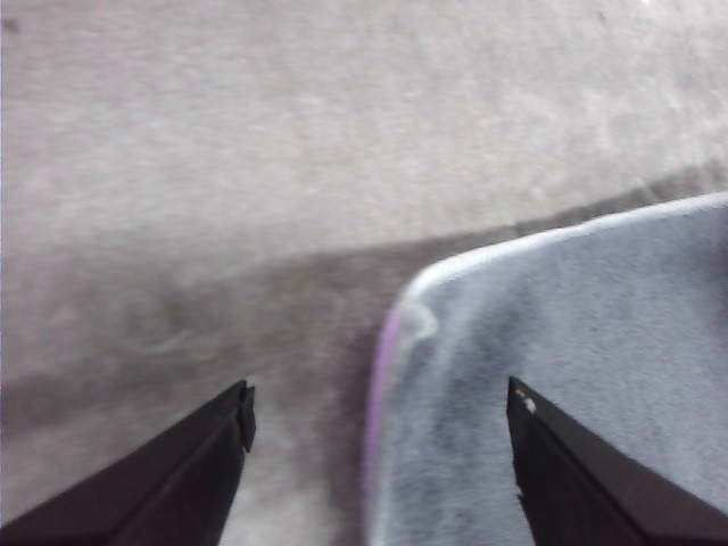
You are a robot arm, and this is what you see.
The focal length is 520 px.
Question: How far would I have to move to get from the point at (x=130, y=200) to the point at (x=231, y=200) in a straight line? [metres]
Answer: 0.025

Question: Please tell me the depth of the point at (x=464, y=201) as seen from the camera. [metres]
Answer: 0.180

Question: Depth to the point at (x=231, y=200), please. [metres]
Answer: 0.142

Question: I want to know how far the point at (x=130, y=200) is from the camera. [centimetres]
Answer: 13.1

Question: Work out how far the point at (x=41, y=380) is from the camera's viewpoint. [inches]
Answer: 4.6

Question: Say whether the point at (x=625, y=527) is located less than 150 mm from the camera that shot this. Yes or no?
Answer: Yes

